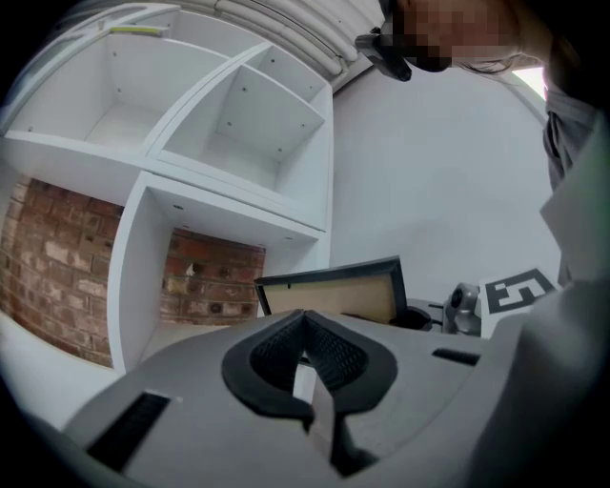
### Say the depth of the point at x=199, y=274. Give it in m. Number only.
0.370

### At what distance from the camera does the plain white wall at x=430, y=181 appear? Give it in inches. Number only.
15.4

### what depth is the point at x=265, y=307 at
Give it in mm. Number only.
215

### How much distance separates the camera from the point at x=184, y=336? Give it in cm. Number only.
21.3

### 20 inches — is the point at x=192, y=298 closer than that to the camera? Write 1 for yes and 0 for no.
1

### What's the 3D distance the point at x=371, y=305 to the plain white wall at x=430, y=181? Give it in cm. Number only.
54.0

